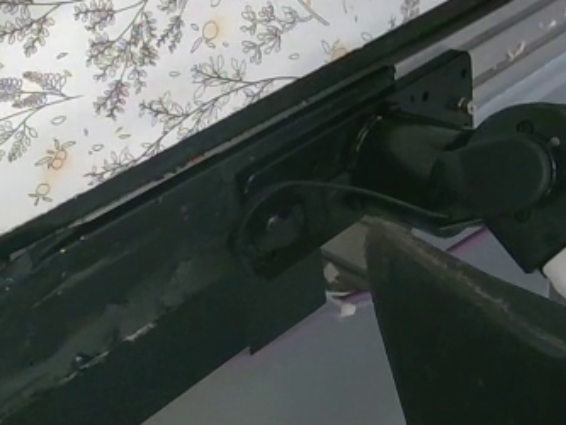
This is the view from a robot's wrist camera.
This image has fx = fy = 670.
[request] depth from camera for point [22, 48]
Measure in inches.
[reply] Approximately 9.8 inches.
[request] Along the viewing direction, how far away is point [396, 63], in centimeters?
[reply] Somewhere near 41.7 centimeters.
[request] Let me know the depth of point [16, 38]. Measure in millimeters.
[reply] That's 245 millimeters.
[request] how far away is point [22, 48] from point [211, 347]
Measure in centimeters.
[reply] My estimate is 20.1 centimeters.
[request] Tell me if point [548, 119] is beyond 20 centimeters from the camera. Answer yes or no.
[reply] Yes
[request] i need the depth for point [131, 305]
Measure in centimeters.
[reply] 33.0 centimeters.
